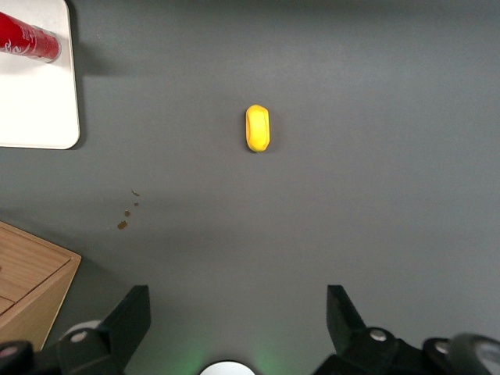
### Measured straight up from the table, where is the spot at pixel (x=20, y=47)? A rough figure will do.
3 in

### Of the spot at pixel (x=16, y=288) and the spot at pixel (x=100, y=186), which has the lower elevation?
the spot at pixel (x=100, y=186)

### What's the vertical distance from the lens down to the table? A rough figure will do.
23 in

